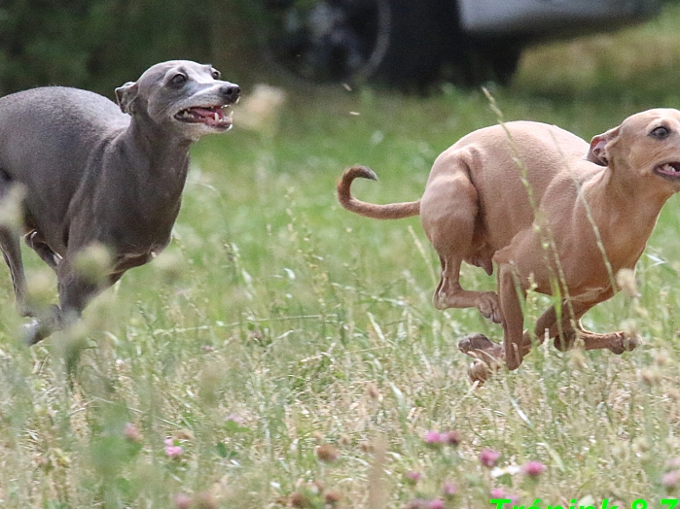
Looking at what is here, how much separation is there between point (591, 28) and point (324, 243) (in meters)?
8.19

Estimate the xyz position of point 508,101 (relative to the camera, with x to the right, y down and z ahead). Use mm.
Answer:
(1328, -1209, 20292)

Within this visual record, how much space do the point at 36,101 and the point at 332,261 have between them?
210cm

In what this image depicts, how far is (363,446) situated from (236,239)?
7111 millimetres

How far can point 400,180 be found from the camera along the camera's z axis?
1620cm

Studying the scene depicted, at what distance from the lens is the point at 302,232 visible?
10627 millimetres

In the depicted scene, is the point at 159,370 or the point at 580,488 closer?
the point at 580,488

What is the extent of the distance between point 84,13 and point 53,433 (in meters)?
14.8

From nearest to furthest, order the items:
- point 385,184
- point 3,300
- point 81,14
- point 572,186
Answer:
point 572,186, point 3,300, point 385,184, point 81,14

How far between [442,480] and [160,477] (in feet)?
2.57

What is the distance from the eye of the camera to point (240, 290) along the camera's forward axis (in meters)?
7.47

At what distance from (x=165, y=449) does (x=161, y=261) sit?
90 cm

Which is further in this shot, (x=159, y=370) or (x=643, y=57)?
(x=643, y=57)

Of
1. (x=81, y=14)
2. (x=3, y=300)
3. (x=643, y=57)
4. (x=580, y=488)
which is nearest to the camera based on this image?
(x=580, y=488)

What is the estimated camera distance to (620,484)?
6352mm

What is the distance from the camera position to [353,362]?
880cm

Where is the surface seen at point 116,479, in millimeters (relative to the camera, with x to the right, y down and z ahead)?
(-542, 545, 6233)

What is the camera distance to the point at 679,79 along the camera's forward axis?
913 inches

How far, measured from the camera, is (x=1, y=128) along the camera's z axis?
9034 millimetres

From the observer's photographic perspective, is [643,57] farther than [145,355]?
Yes

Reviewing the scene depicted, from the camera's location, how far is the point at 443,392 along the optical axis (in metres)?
8.08

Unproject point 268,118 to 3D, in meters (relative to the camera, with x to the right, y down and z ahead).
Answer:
(-0.17, -0.31, 5.94)

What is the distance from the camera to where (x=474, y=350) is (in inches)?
330
